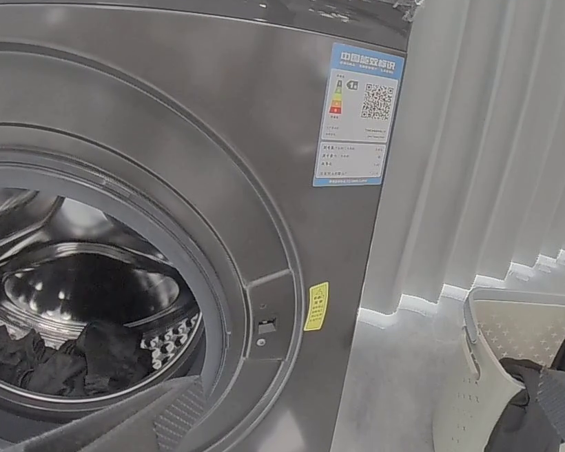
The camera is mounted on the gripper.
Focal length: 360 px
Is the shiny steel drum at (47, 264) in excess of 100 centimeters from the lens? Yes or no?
No.

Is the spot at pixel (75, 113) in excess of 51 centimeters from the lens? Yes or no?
No.

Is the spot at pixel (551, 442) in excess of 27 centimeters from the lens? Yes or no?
Yes.

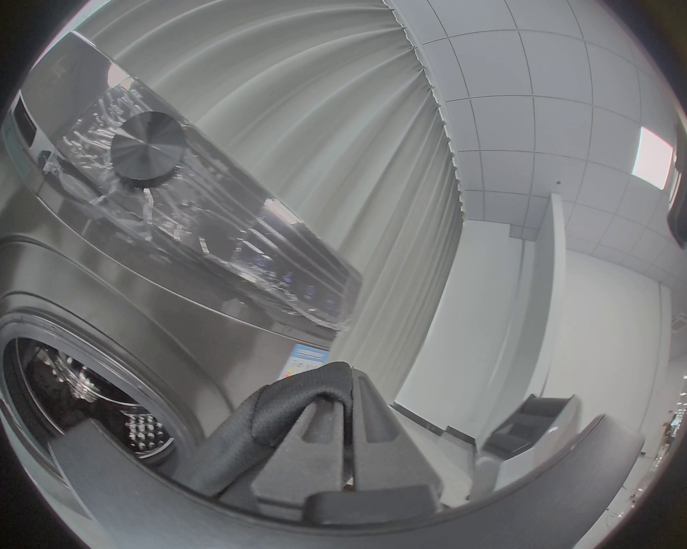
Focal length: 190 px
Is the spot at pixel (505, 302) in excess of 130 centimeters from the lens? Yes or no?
Yes.

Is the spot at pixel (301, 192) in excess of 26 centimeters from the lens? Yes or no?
Yes.

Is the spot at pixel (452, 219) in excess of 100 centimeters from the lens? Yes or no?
Yes.

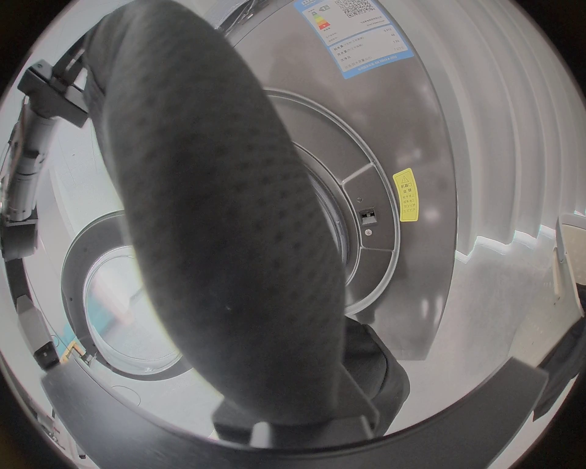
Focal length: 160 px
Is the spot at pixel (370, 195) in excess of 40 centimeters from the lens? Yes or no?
No.

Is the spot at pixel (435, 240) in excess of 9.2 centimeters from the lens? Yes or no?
Yes.

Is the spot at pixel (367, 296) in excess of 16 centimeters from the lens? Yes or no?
Yes.

